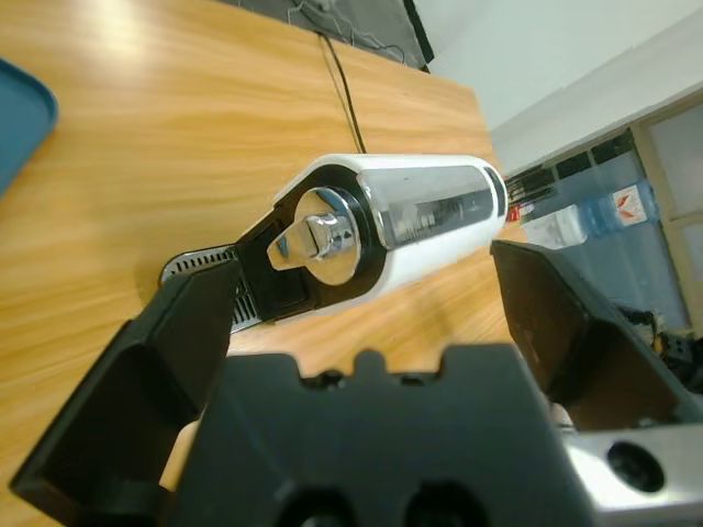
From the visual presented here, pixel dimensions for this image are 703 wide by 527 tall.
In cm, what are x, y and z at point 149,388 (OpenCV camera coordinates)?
(-4.9, 2.4, 7.7)

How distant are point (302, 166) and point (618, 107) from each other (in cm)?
204.5

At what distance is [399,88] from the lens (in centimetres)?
66.3

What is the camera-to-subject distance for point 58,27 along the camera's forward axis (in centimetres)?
28.6

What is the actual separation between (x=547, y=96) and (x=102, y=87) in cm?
221.5

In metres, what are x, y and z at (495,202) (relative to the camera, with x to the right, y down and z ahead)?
(0.125, -0.075, 0.297)

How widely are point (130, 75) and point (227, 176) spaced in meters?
0.13

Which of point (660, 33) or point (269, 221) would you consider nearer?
point (269, 221)

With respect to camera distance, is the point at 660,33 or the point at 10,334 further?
the point at 660,33

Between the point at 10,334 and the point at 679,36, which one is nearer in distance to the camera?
the point at 10,334

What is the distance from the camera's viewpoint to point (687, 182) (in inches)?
69.35

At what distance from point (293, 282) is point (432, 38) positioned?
2.53 meters

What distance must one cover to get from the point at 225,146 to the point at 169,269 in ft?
0.57

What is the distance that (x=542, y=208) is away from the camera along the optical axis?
2210mm

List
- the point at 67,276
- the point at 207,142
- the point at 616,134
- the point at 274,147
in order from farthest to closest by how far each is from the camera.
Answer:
the point at 616,134
the point at 274,147
the point at 207,142
the point at 67,276

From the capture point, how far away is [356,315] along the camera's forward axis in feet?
1.48

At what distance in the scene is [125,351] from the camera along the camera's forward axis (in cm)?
7.0

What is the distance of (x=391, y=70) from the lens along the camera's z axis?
0.66m

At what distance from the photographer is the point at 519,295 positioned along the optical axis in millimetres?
99

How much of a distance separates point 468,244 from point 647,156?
2.32 m

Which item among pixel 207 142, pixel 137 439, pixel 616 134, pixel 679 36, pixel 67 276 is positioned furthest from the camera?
pixel 616 134

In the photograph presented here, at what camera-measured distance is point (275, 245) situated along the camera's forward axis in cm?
22.0

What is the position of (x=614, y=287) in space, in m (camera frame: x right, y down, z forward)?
(1.643, 0.017, 2.082)
